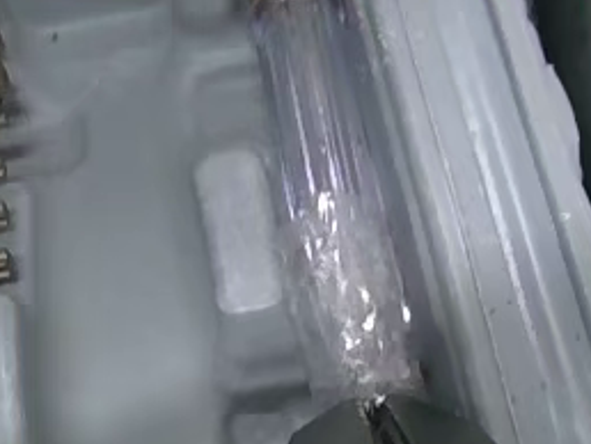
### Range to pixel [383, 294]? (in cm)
11.0cm

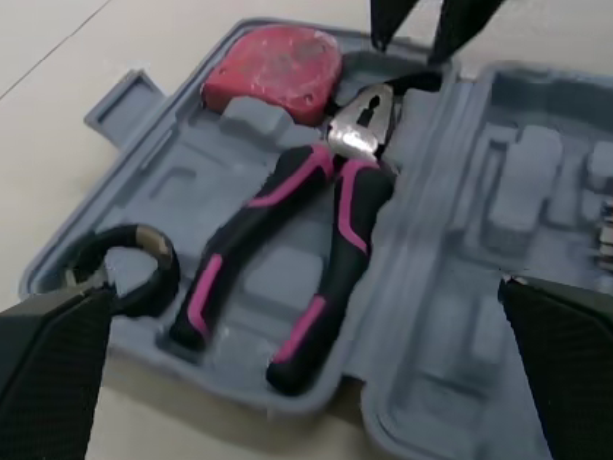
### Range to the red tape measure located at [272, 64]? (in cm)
28.0cm

